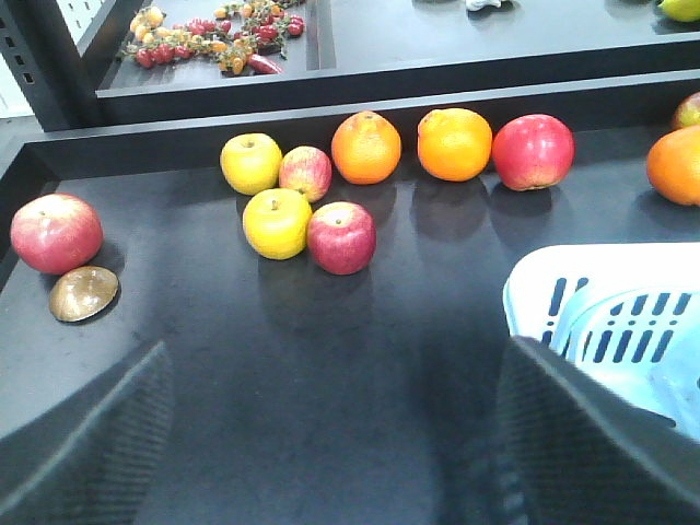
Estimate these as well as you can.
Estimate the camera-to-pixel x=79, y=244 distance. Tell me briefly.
That's 24.2 inches.
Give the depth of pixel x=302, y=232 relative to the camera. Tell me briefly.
Looks like 24.0 inches.
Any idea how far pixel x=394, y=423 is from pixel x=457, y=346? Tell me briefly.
It comes to 4.1 inches.
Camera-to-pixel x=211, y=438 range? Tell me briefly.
19.0 inches, roughly.
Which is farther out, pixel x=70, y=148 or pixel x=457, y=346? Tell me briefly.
Pixel x=70, y=148 lies farther out.
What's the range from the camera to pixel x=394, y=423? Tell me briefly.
The depth is 18.9 inches.
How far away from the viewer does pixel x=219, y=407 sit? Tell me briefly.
Looks like 19.9 inches.
